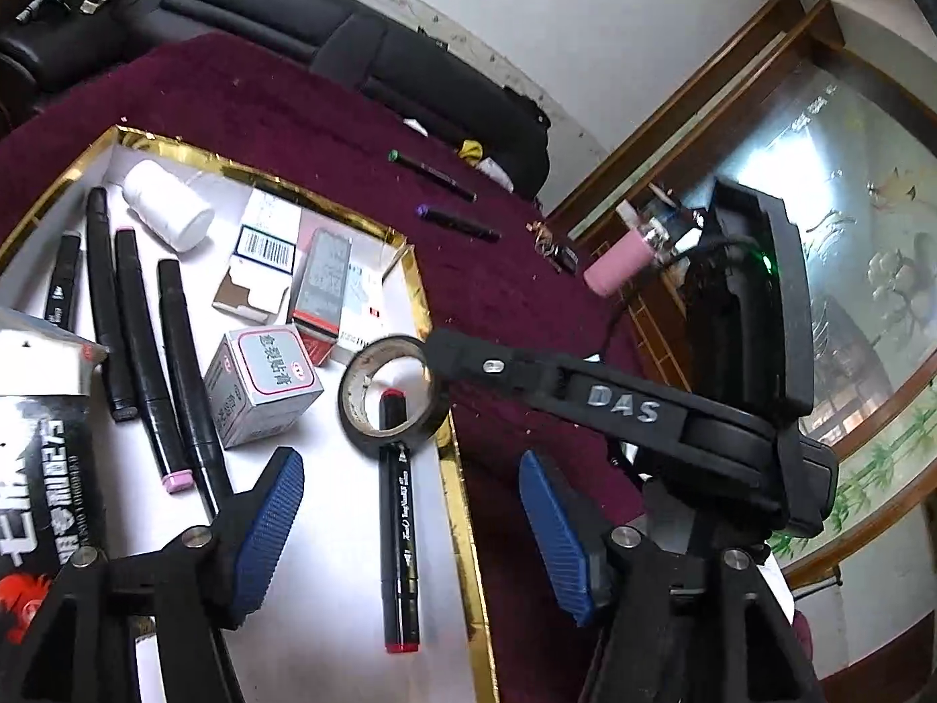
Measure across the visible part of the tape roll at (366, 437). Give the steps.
Real size ~ 5.8 cm
Edges: (363, 349), (415, 447)
Size in pixels = sqrt((415 - 363)**2 + (447 - 349)**2) = 111 px
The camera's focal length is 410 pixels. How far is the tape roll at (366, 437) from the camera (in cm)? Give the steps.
Depth = focal length * real size / size in pixels = 410 * 5.8 / 111 = 21.4 cm
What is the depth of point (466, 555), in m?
0.169
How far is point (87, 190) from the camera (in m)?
0.170
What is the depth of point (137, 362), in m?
0.149
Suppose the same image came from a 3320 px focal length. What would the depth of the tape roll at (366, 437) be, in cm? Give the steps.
Depth = focal length * real size / size in pixels = 3320 * 5.8 / 111 = 173.5 cm
